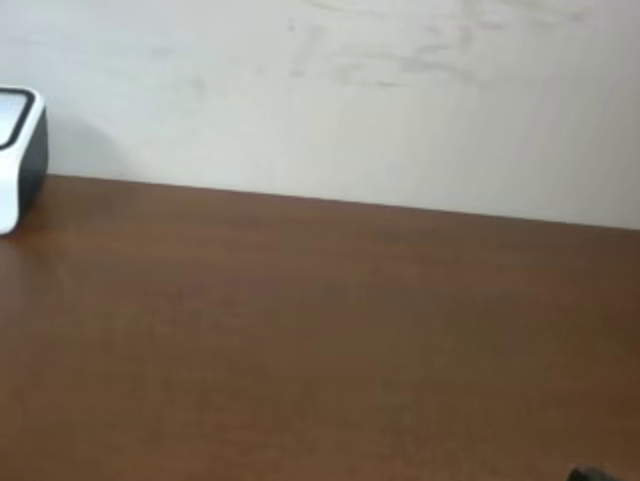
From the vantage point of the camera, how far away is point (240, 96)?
59.1 centimetres

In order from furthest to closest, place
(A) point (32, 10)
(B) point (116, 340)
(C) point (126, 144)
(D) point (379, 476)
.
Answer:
(C) point (126, 144) → (A) point (32, 10) → (B) point (116, 340) → (D) point (379, 476)

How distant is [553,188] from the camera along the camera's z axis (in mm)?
638

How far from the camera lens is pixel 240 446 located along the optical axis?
0.333 m

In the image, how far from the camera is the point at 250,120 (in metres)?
0.601

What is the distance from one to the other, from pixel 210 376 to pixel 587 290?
0.320 meters

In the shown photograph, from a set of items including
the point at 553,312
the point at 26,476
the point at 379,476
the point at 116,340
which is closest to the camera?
the point at 26,476

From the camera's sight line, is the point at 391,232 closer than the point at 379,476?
No

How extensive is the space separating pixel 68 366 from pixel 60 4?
34.5cm

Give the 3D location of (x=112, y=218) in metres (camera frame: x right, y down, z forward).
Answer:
(-0.181, -0.019, 0.547)

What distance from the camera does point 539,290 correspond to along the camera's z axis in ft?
1.732

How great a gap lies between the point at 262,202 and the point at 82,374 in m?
0.288

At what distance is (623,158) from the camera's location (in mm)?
627

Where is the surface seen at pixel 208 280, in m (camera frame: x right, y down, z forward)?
(-0.084, 0.030, 0.475)

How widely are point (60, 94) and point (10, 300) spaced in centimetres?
24.4

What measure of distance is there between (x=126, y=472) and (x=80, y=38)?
40.9 centimetres

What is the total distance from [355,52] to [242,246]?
0.198 m

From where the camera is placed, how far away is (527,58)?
58.3 centimetres

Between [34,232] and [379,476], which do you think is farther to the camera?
[34,232]

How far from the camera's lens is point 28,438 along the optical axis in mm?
314

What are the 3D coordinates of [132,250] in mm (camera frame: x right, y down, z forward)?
(-150, 8, 501)

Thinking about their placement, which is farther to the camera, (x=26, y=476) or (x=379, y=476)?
(x=379, y=476)

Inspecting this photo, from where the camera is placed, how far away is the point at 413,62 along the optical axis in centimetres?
58.2
